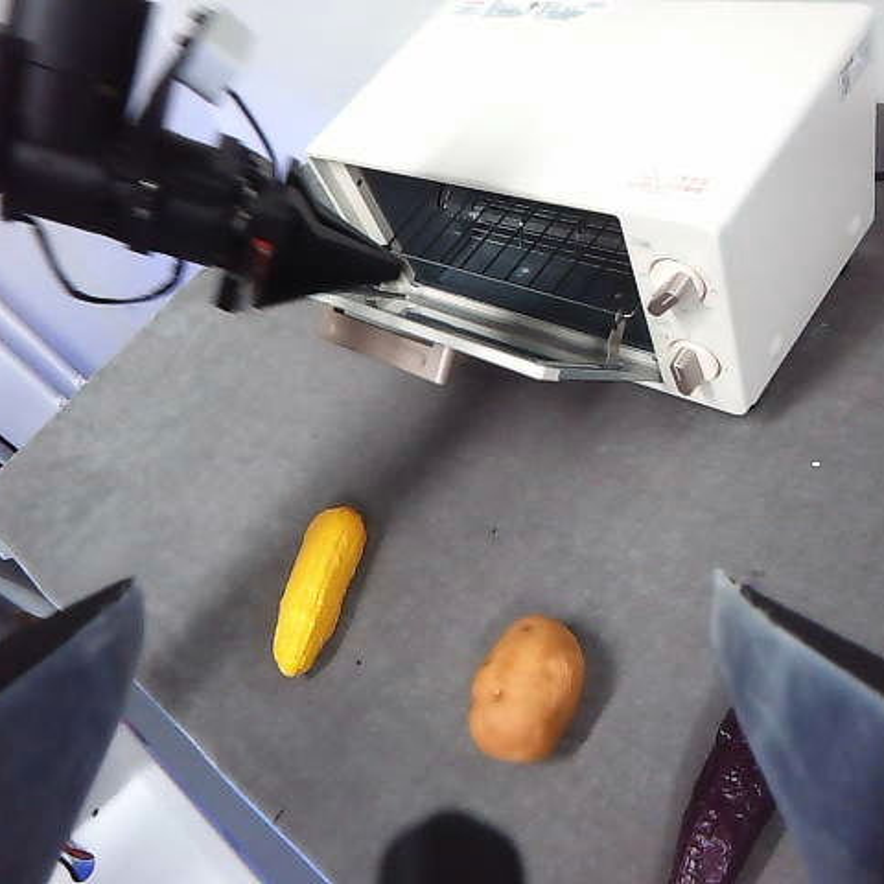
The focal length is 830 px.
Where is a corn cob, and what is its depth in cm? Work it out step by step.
Location: (319, 586)
Edges: (285, 676), (348, 507)
Size in the image = √((348 − 285)² + (676 − 507)²) = 180 px
Actual size ≈ 13.3 cm
Distance from the camera = focal length × actual size ÷ size in the image = 830 × 13.3 ÷ 180 = 61.3 cm
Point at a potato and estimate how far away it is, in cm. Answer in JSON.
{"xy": [531, 687], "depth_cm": 49.3}
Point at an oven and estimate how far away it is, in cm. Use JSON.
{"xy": [628, 166], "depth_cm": 49.4}
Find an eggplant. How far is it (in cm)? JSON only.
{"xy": [730, 811], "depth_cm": 43.9}
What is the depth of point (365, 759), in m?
0.56
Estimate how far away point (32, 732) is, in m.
0.10
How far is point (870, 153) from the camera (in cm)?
57.5
